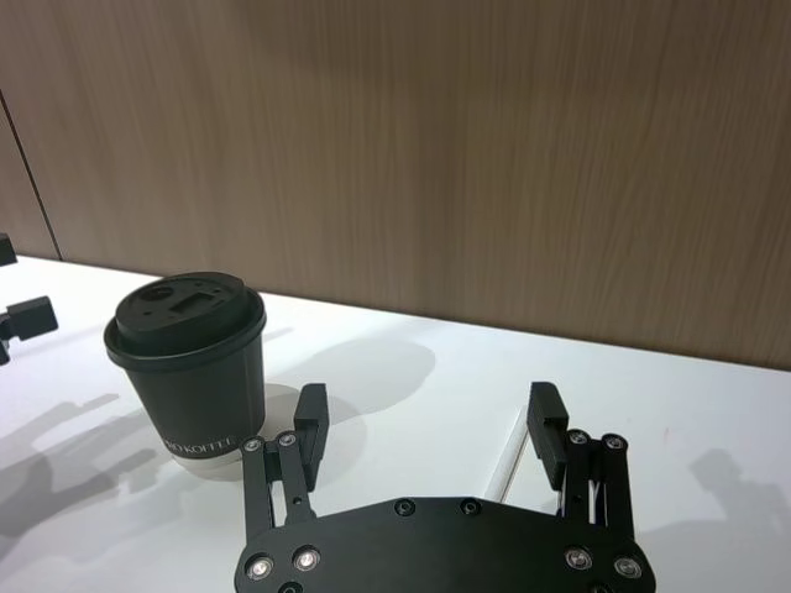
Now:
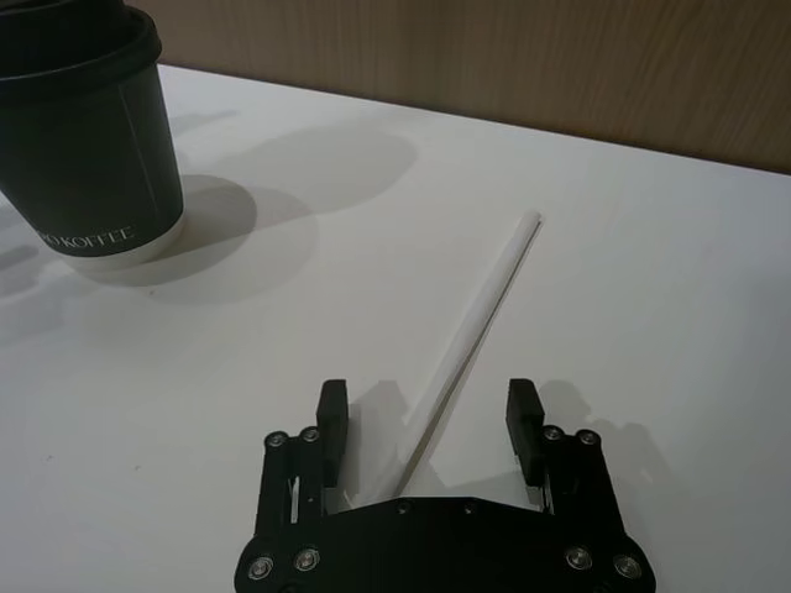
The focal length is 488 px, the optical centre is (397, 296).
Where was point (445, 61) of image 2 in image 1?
[451, 286]
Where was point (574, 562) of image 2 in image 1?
on the gripper
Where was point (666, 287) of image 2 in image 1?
[637, 464]
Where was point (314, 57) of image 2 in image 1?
[351, 283]
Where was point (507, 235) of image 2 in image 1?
[509, 426]
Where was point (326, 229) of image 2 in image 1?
[371, 427]
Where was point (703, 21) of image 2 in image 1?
[633, 262]
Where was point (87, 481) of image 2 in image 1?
out of view
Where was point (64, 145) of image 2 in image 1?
[204, 388]
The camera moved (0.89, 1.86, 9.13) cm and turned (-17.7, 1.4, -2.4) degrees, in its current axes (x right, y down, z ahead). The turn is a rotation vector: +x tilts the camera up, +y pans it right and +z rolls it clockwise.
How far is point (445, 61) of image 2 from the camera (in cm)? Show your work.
In image 1: (451, 286)
Lens distortion: small
Without the rotation = (451, 286) rotated by (17.7, -1.4, 2.4) degrees = (445, 132)
Parallax in y = 132 − 61 = 71 px
Pixels from centre = 132 − 296 = -164 px
Depth = (focal length × move down − pixels from centre × move ahead) / parallax = (488 × 1.86 − (-164) × 9.13) / 71 = (907.68 − (-1497.32)) / 71 = 2405 / 71 = 33.9 cm
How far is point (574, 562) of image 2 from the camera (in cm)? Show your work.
In image 1: it moves with the camera, so can't triangulate
Depth by eye ≈ 9.9 cm
